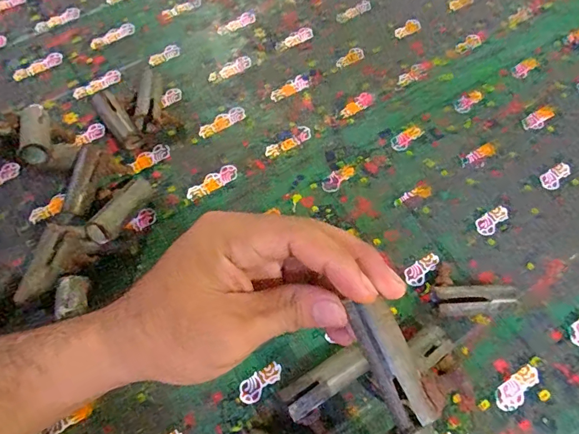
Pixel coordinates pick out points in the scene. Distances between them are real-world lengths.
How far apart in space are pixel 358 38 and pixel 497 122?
164 mm

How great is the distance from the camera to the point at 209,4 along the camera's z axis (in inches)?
18.18

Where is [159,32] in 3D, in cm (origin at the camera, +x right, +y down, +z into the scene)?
(-13.5, -19.2, 44.1)

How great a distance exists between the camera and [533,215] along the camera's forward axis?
0.360 metres

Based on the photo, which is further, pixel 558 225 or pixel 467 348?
pixel 558 225

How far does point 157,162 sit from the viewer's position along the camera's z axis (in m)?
0.374

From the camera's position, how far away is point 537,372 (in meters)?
0.303

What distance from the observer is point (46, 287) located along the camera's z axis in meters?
0.304

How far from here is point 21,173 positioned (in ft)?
1.192

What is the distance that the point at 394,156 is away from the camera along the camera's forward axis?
0.383m

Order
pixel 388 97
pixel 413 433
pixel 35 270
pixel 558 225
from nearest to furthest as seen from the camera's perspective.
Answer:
pixel 413 433, pixel 35 270, pixel 558 225, pixel 388 97

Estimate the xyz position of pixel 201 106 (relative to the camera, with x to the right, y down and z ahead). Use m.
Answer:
(-0.083, -0.104, 0.400)

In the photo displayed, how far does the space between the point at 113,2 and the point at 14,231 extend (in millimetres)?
273

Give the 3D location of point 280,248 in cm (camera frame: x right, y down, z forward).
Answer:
(-0.4, 1.5, 20.0)

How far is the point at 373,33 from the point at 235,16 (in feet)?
0.486

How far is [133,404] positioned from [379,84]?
1.145ft

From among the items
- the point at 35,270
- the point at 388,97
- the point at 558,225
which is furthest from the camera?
the point at 388,97

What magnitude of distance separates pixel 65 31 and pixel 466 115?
413 mm

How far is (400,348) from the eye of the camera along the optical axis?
0.197 m

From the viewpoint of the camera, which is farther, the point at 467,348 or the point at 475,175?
the point at 475,175

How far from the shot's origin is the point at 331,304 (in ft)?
0.690

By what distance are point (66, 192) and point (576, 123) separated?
0.464 metres
